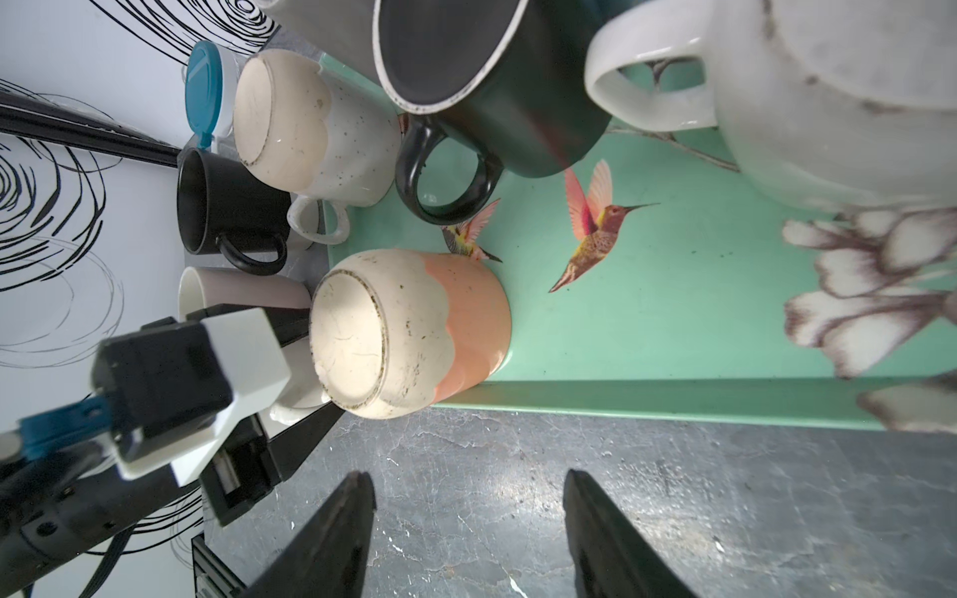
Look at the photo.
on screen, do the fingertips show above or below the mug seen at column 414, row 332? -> In the image, the fingertips are below the mug seen at column 414, row 332.
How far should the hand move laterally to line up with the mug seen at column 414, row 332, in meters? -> Just about 0.024 meters to the left.
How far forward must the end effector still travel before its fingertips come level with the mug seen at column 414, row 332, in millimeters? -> The mug seen at column 414, row 332 is 74 millimeters ahead.
